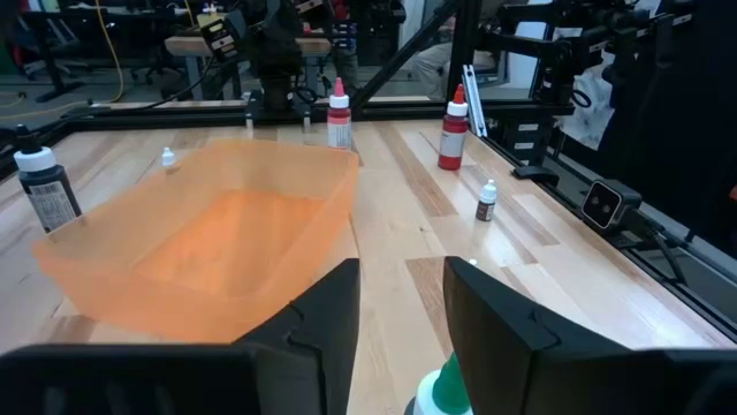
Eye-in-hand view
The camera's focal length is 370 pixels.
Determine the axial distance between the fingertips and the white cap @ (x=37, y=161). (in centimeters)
23.6 centimeters
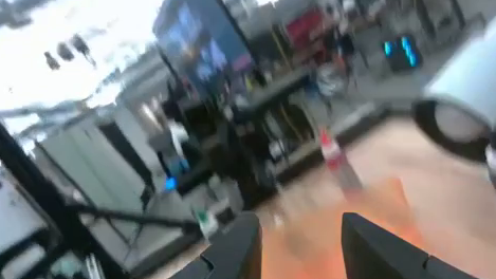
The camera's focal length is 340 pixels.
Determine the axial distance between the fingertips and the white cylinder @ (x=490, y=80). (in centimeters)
24.5 centimeters
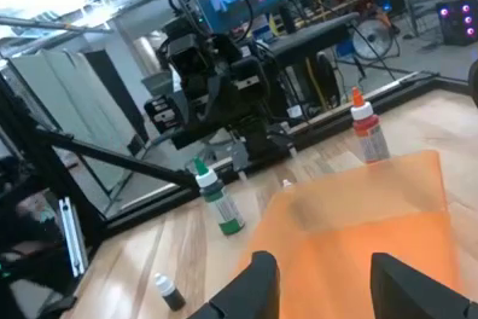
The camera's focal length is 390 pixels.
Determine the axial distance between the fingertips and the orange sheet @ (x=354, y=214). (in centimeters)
33.4 centimeters
